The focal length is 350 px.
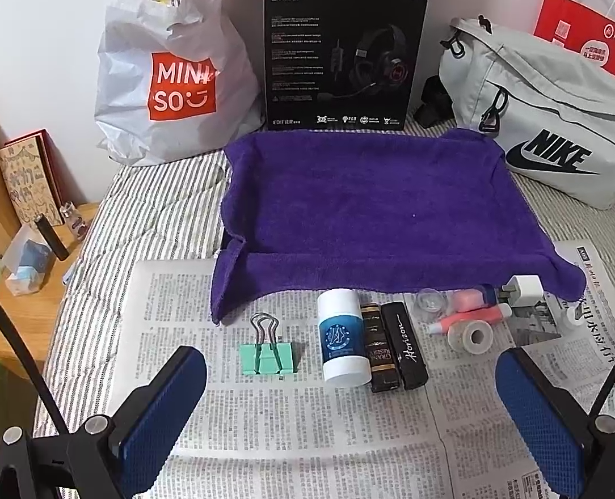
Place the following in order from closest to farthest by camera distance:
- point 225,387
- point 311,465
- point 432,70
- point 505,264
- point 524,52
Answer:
point 311,465 → point 225,387 → point 505,264 → point 524,52 → point 432,70

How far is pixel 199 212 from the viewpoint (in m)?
0.395

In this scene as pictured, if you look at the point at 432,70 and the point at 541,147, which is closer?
the point at 541,147

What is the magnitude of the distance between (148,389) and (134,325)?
248 mm

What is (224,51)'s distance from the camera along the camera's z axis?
33.9 cm

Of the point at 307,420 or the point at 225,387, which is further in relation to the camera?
the point at 225,387

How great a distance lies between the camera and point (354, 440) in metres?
0.228

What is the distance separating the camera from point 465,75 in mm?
419

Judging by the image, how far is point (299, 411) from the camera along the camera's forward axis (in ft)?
0.809

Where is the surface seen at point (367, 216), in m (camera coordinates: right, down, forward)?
(0.065, -0.036, 0.376)

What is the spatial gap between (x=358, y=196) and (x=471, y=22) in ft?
1.018

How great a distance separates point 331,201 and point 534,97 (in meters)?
0.316

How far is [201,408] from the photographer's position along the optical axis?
0.813ft

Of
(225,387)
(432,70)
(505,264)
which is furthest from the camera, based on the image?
(432,70)

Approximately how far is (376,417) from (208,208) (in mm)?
291

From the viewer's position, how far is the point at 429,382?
25.8 cm

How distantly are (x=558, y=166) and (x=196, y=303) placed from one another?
19.08 inches

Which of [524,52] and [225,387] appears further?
[524,52]

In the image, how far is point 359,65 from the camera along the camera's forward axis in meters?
0.424

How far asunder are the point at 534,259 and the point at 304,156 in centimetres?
29.9

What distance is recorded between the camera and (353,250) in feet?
1.133

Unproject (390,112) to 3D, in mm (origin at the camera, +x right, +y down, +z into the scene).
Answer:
(119, -206, 482)

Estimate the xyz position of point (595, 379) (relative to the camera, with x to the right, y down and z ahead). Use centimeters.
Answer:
(26.4, 12.4, 22.6)
